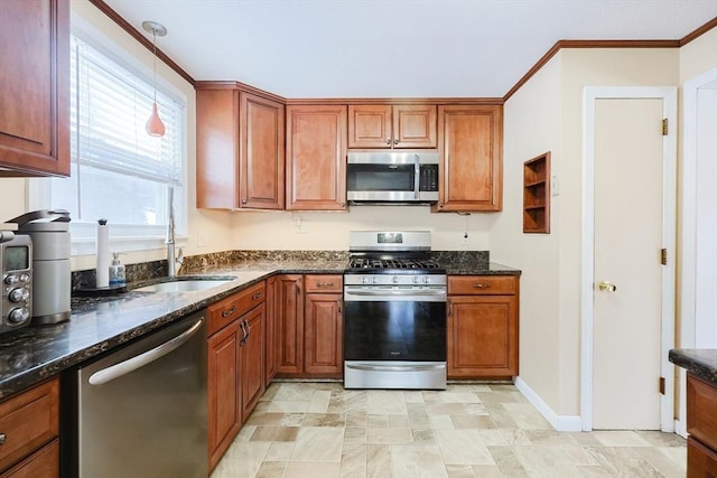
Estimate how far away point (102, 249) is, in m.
1.550
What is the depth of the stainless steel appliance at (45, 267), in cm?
108.2
